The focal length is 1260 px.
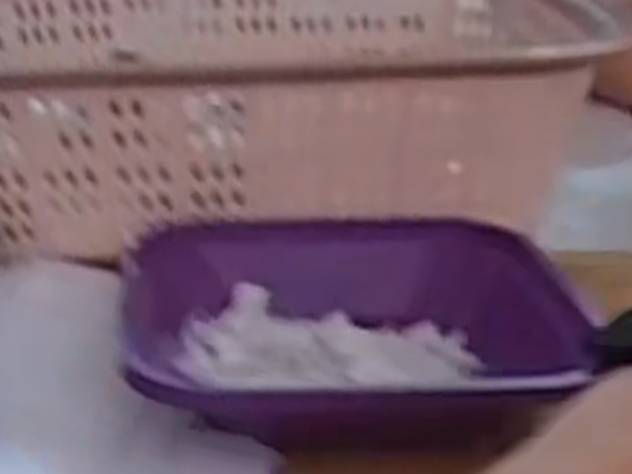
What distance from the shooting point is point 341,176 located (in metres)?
0.54

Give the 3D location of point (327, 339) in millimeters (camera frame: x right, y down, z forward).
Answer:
(5, 41, 507)

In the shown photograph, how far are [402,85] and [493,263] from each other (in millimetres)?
93

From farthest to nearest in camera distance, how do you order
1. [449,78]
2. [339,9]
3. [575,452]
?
[339,9]
[449,78]
[575,452]

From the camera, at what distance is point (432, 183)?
56.1 cm

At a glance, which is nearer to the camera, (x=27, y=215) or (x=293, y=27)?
(x=27, y=215)

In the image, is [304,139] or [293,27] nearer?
[304,139]

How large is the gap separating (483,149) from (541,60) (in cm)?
5.3

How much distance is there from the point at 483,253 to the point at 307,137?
0.305 ft

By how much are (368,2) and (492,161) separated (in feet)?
0.45

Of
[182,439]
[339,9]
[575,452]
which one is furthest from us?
[339,9]

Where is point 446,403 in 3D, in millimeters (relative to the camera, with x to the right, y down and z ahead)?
(44, 56, 426)

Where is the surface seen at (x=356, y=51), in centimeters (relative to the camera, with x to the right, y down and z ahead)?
(2.2, -10.0, 69.6)

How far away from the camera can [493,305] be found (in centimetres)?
56.3

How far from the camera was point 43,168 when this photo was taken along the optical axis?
0.55m

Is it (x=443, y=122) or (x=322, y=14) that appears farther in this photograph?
(x=322, y=14)

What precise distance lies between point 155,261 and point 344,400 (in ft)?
0.48

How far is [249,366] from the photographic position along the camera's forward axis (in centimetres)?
50.4

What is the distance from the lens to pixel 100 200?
21.83 inches

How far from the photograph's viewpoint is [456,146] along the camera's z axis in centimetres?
54.9

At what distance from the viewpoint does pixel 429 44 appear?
0.71 meters

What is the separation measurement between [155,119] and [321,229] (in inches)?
3.51

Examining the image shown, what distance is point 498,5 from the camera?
2.220ft
